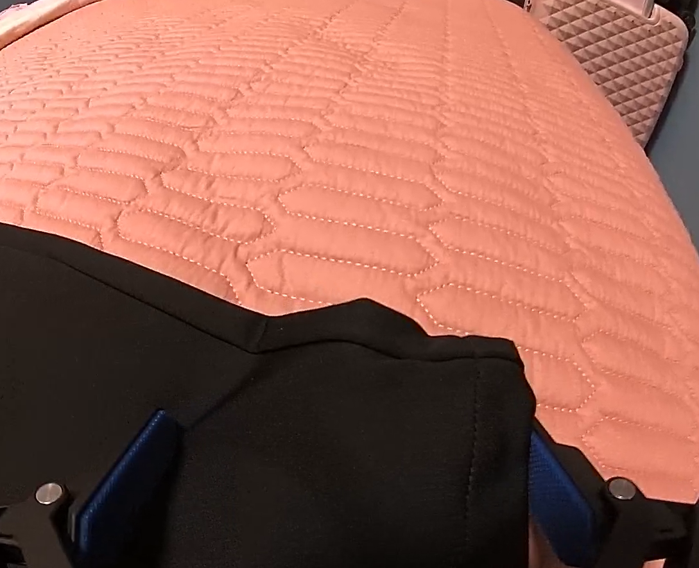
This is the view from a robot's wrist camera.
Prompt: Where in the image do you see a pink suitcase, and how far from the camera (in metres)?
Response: column 617, row 49, 0.607 m

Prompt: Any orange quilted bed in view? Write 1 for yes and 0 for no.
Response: 1

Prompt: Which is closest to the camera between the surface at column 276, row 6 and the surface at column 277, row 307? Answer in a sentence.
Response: The nearer one is the surface at column 277, row 307.

